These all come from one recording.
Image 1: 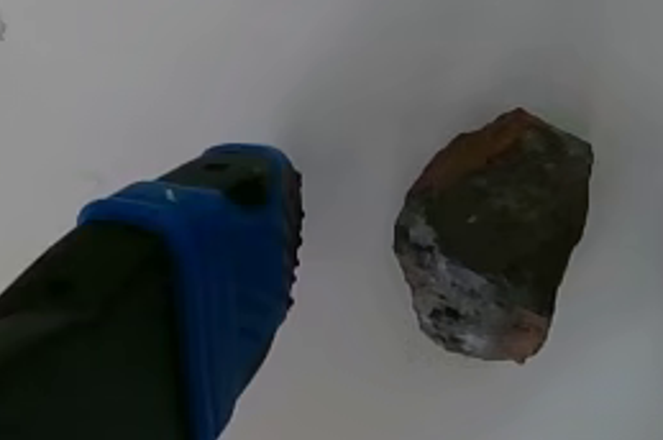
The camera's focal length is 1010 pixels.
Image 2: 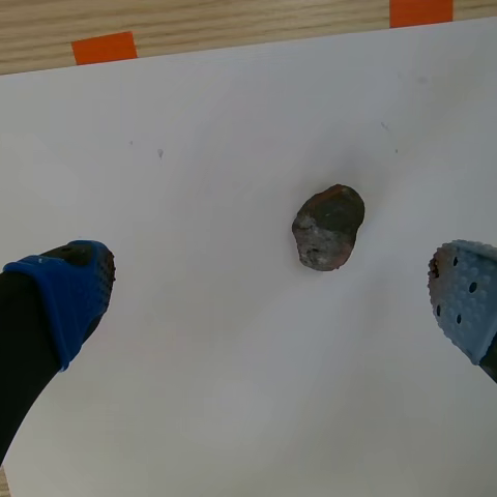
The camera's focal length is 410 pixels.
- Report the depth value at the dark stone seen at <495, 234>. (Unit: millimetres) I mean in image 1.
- In camera coordinates, the dark stone seen at <495, 234> has a depth of 106 mm.
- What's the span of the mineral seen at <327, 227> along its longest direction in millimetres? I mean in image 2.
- At full length, the mineral seen at <327, 227> measures close to 28 mm.
